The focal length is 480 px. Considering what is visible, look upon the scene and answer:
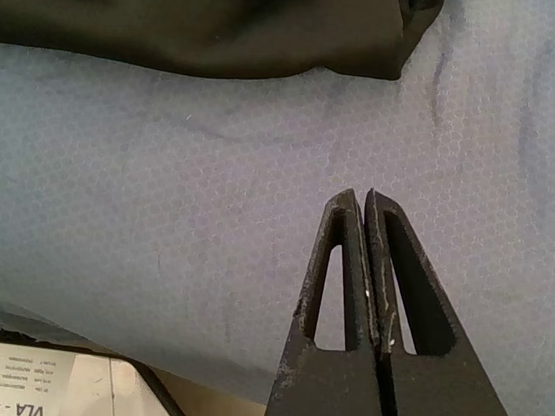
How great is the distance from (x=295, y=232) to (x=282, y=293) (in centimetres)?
4.1

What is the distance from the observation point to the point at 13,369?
0.761 meters

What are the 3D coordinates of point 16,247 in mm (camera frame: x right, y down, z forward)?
(-178, 27, 341)

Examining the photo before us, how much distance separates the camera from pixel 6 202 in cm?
33.2

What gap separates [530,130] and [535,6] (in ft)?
0.355

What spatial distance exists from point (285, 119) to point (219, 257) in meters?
0.102

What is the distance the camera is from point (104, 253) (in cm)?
32.7

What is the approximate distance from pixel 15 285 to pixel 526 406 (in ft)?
1.191

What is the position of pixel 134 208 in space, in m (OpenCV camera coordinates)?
(-0.092, 0.001, 0.319)

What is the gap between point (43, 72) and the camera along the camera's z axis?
1.142 ft

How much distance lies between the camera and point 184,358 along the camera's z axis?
35.2 cm

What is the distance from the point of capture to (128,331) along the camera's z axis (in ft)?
1.146

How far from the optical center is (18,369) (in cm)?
76.0

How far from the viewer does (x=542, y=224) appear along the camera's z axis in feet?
0.953

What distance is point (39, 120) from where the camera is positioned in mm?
339

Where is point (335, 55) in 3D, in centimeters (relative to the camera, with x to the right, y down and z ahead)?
(3.8, -9.7, 30.5)

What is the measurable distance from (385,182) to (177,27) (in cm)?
16.7

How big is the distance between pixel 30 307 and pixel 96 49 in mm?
193
